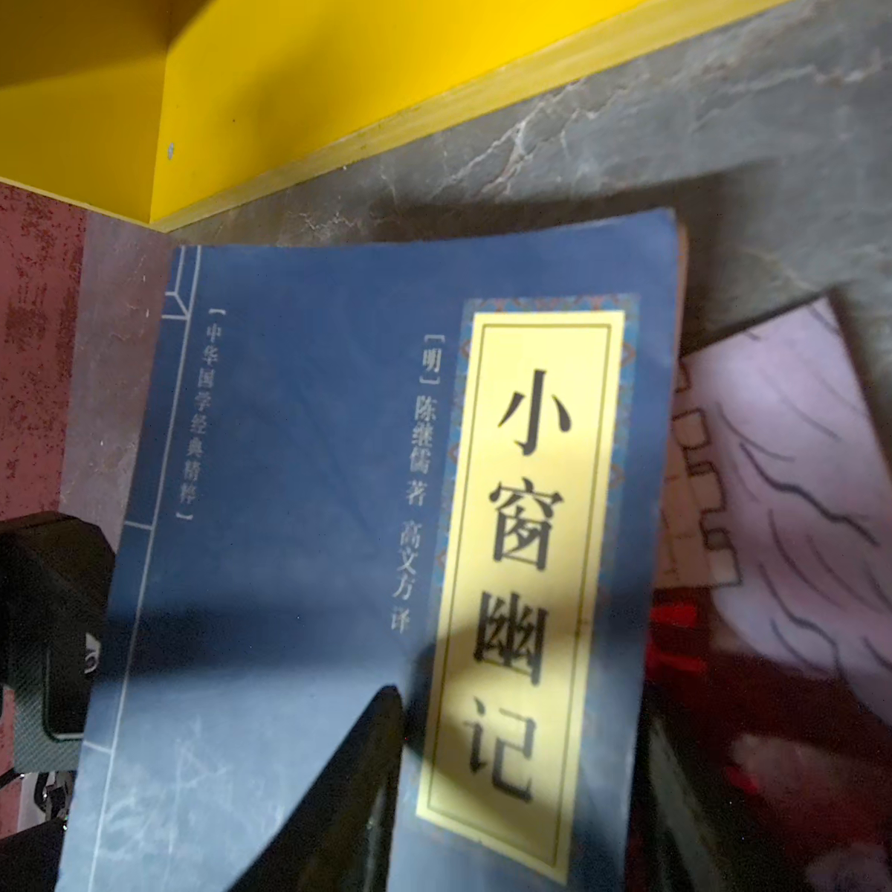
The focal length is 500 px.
Q1. If I pad the canvas so the pink book located at (797, 648) ends up centred, which side needs no padding, left or right?
A1. left

Q2. If I drag the navy book located at (401, 456) straight away from the pink book located at (797, 648), which way does it move in the image, left or right?
A2. left

Q3. If the robot collected items in top-down order as shown in the photo, which of the pink book located at (797, 648) or the navy book located at (401, 456) would be collected earlier?
A3. the navy book

